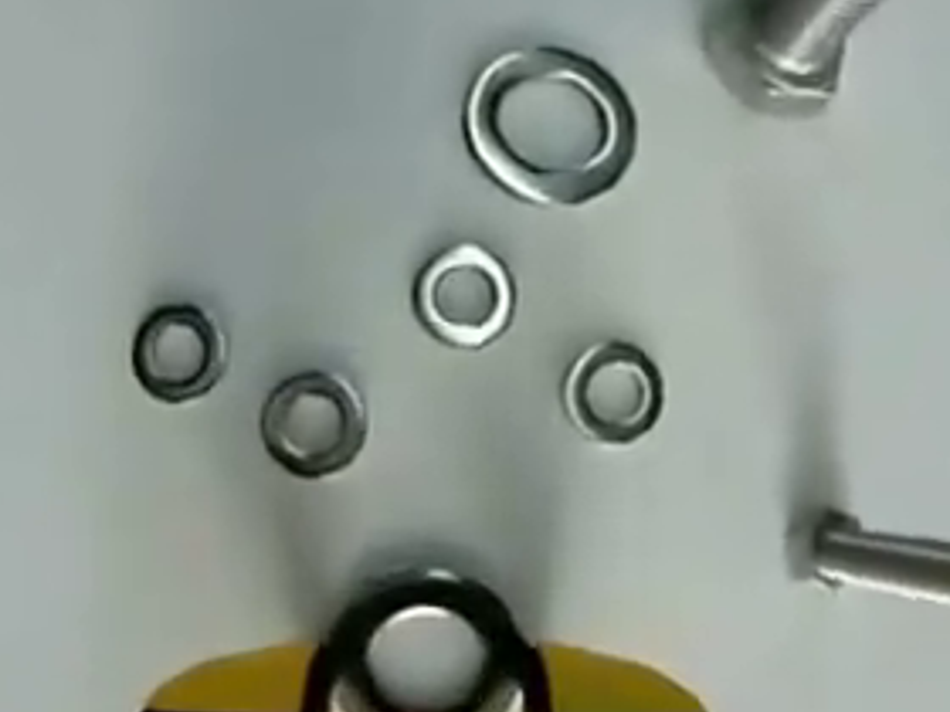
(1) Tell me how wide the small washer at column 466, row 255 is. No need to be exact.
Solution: around 0.02 m
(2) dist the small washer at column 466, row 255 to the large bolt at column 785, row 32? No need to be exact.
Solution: around 0.08 m
